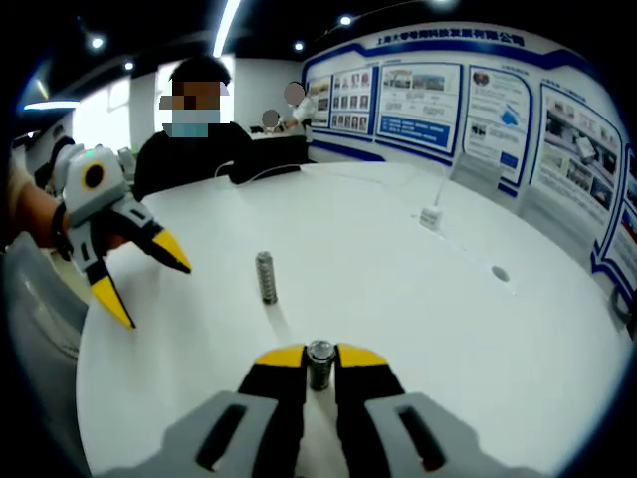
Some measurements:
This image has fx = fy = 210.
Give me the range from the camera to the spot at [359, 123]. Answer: 263.3 centimeters.
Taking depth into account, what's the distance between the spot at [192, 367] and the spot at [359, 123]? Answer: 319.7 centimeters.
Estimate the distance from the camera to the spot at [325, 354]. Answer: 10.5 centimeters.
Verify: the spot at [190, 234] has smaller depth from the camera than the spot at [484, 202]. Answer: Yes.
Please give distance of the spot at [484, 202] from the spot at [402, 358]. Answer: 75.0 centimeters.
